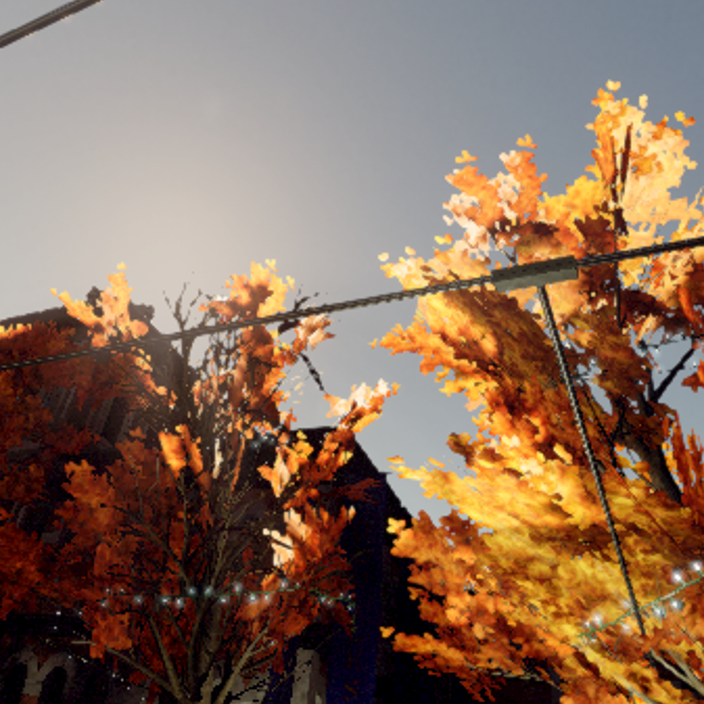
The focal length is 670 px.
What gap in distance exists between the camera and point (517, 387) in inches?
225

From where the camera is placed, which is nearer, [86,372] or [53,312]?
[86,372]

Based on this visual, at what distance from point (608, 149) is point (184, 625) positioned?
26.8ft

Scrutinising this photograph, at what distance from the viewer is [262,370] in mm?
9570

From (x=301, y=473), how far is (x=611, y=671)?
4.71 m

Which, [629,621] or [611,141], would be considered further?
[611,141]

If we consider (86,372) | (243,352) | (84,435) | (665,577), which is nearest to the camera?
(665,577)

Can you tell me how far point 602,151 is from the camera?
6714 millimetres

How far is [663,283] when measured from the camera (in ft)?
25.0

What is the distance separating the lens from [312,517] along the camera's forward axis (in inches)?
290

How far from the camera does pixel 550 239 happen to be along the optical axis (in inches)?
237

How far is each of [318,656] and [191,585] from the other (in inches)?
169

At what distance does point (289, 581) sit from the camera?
765cm

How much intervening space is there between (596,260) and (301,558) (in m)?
6.04

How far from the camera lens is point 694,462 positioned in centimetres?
461

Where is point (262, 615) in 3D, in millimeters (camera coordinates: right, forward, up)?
(-1079, 7962, -2978)

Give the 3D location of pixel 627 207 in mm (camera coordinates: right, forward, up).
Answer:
(2813, 7183, 1530)

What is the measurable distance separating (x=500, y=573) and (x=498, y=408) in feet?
4.92

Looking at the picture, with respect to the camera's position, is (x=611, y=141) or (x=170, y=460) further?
(x=170, y=460)

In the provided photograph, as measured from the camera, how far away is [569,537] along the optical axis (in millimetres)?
5265

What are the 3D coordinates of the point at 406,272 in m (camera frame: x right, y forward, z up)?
(0.55, 7.19, 0.87)

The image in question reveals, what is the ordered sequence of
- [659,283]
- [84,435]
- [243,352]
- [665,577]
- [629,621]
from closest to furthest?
[665,577], [629,621], [659,283], [243,352], [84,435]

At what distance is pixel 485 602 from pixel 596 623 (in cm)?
98
